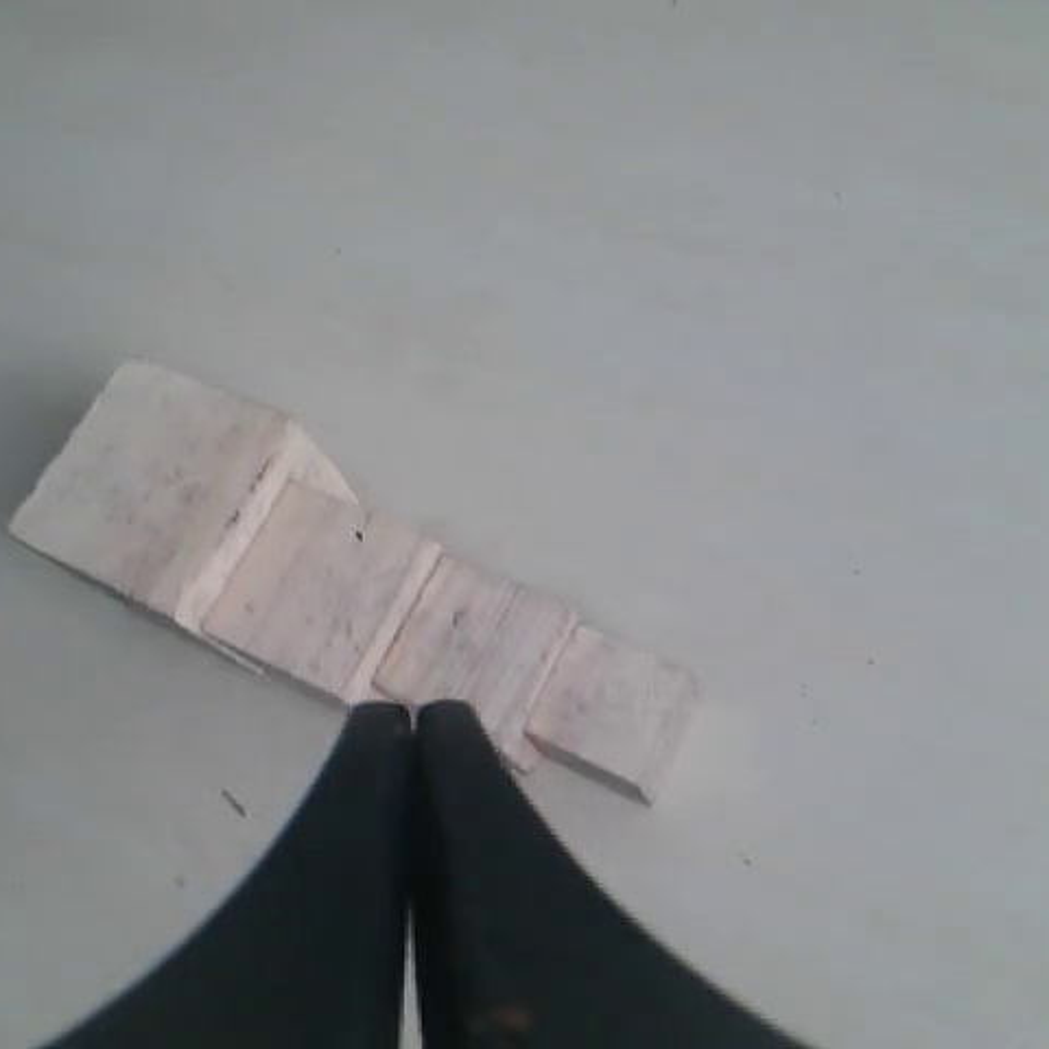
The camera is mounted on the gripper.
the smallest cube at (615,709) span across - 1.8 inches.
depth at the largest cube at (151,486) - 14.5 inches.
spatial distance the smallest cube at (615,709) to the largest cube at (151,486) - 6.7 inches.
